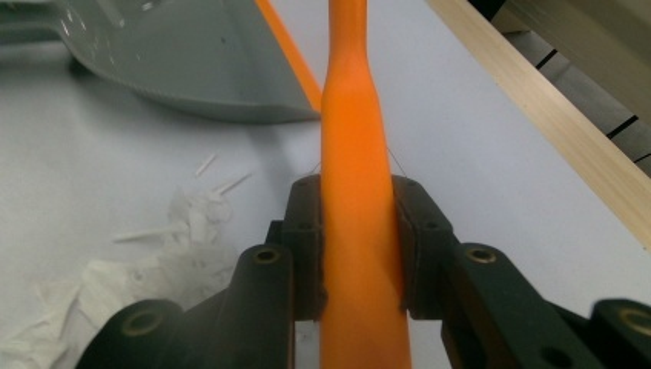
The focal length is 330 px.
When the spot at x=628, y=93 and the spot at x=192, y=169 are compared by distance to the camera, the closer is the spot at x=192, y=169.
The spot at x=628, y=93 lies at a distance from the spot at x=482, y=45 of about 107.3 cm.
Relative to the camera, the spot at x=240, y=103 sits at a depth of 19.6 cm.
